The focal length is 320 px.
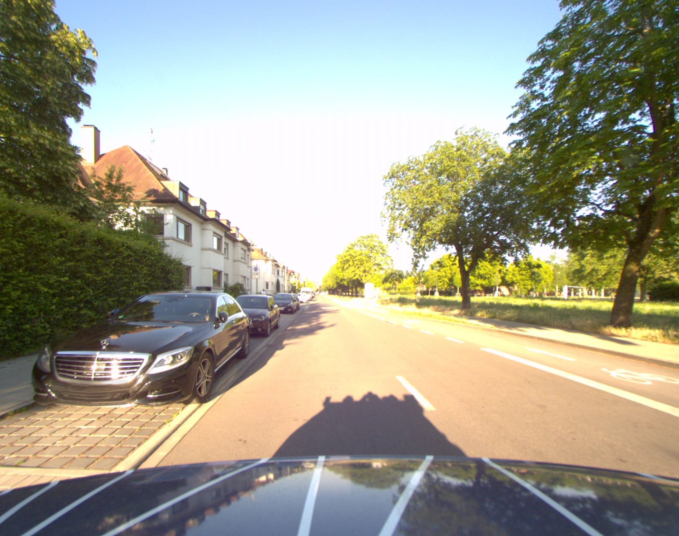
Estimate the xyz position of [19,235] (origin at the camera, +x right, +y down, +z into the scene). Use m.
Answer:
(-6.07, -0.61, 5.76)

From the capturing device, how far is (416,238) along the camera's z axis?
806 inches

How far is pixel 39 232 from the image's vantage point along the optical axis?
621 cm

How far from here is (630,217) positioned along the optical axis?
10.8m

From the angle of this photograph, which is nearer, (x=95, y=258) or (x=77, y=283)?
(x=77, y=283)

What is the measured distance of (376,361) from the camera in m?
7.21

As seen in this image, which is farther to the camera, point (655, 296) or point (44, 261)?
point (655, 296)

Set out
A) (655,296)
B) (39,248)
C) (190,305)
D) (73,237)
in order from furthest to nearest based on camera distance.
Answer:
(655,296) → (73,237) → (39,248) → (190,305)

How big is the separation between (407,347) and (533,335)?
441 centimetres

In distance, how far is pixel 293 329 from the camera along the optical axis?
1365 cm

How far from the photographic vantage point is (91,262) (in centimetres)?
789

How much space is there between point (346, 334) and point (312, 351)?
3287mm

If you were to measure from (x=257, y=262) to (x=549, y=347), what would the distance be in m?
47.8

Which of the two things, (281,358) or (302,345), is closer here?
(281,358)

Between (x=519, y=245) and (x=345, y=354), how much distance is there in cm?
1421

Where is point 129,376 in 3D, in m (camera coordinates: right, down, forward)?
(-2.31, 1.19, 3.27)

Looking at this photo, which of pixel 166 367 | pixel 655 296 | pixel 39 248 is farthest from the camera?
pixel 655 296

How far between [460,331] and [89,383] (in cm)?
1149

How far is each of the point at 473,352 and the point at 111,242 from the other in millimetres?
10151

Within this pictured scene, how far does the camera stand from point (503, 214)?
17634 millimetres

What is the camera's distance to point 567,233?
10.3 m

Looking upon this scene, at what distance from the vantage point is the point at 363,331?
495 inches

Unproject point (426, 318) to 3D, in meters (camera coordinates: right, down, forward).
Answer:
(4.40, 2.65, 16.54)
